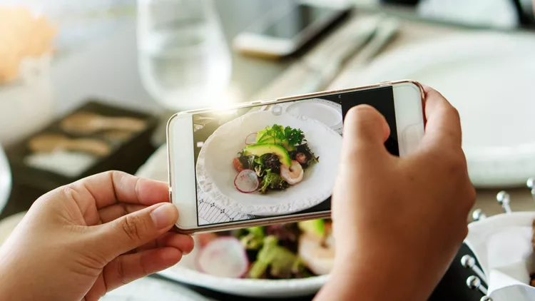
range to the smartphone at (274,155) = 43 centimetres.
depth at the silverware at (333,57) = 70 centimetres.
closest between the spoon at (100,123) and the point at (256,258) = The point at (256,258).
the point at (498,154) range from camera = 53 centimetres.
